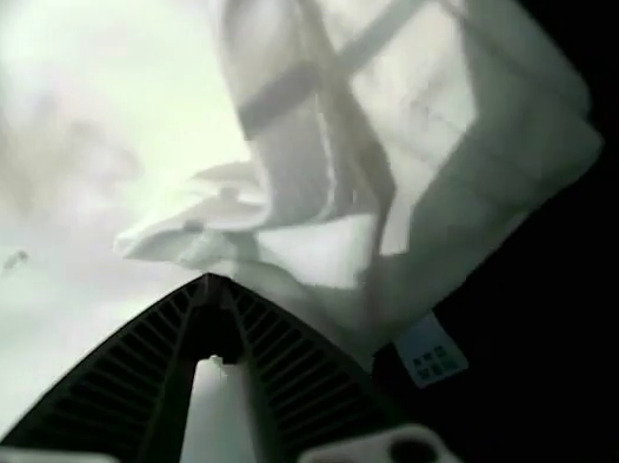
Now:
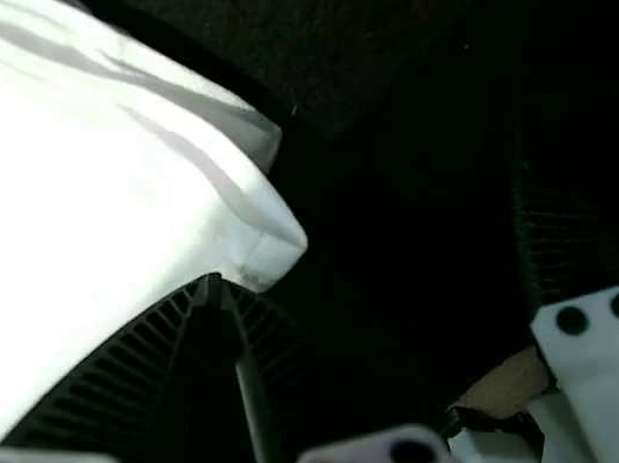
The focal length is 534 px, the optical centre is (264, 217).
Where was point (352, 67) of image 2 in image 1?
out of view
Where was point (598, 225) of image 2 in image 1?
out of view
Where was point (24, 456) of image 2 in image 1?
on the gripper
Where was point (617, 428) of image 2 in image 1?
out of view
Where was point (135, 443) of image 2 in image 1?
on the gripper
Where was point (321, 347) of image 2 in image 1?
on the gripper
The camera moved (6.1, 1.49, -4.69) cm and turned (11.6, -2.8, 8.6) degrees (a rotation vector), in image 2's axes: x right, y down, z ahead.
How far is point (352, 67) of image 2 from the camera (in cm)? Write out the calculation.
In image 1: out of view, so can't triangulate
Estimated depth ≈ 15.1 cm
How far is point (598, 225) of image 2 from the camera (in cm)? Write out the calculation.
In image 1: out of view, so can't triangulate
Estimated depth ≈ 12.3 cm
